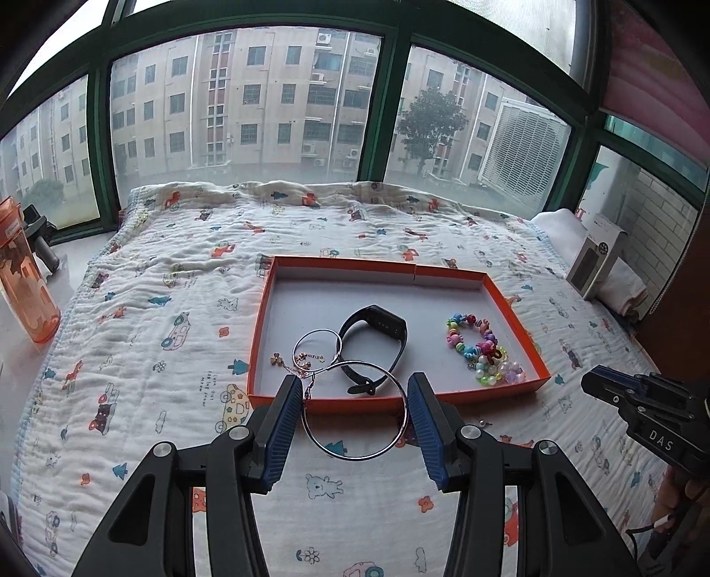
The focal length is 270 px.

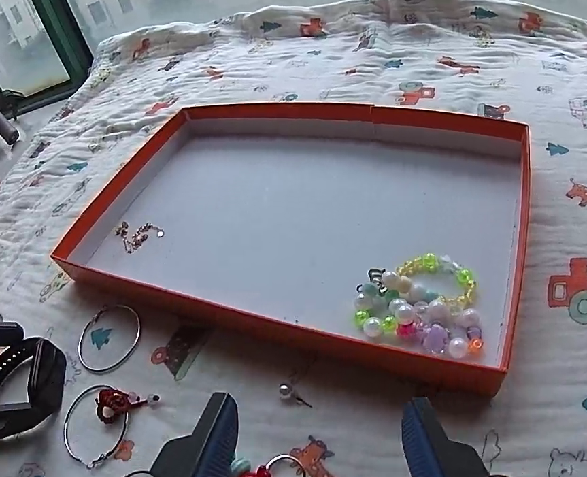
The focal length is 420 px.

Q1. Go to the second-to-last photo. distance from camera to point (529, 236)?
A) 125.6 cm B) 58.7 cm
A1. B

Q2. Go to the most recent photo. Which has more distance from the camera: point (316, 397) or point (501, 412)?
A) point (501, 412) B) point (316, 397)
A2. B

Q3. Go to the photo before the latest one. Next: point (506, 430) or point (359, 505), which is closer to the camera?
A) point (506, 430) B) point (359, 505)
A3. B

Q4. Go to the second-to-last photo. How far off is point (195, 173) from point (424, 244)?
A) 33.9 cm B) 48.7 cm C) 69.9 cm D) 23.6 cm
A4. B

